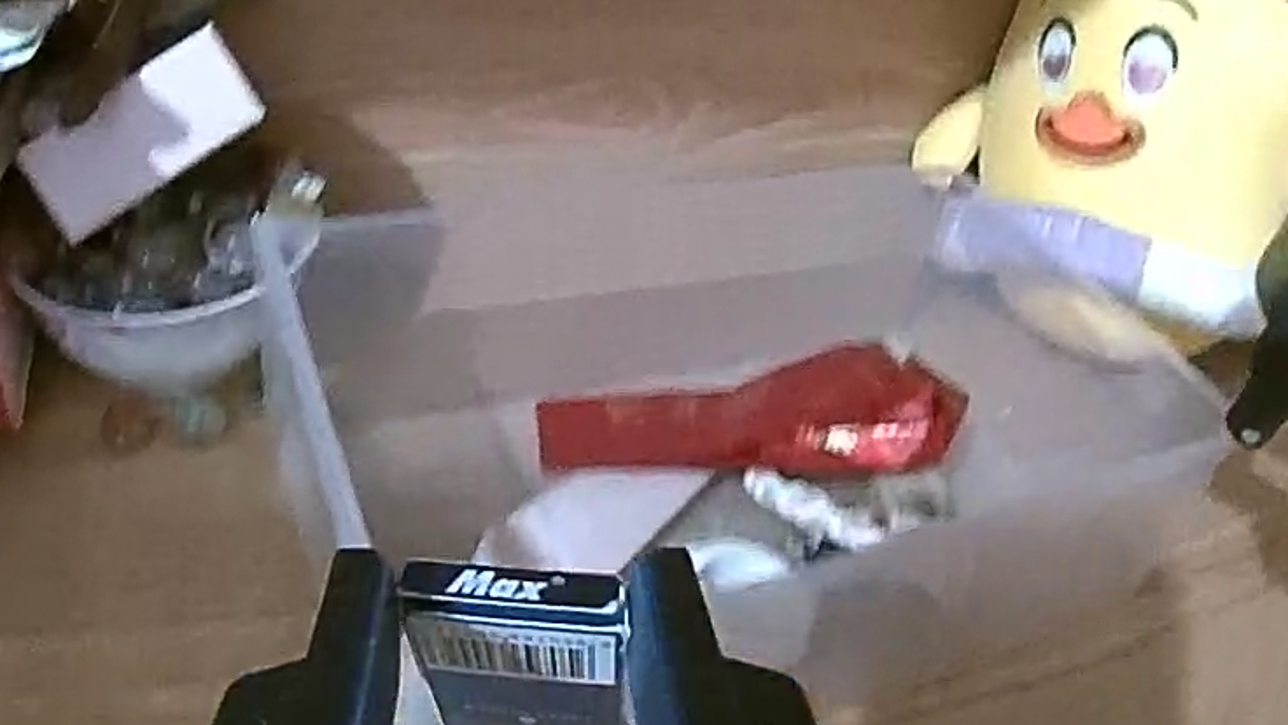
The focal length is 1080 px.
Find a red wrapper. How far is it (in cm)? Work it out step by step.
Location: (853, 408)
Opposite edges: (540, 436), (967, 401)
Apparent span = sqrt((967 - 540)**2 + (436 - 401)**2) = 428 px
True span ~ 13.5 cm
Depth = focal length * true span / apparent span = 1080 * 13.5 / 428 = 34.1 cm
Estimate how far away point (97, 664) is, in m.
0.26
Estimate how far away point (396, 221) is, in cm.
31.4
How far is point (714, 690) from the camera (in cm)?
9.0
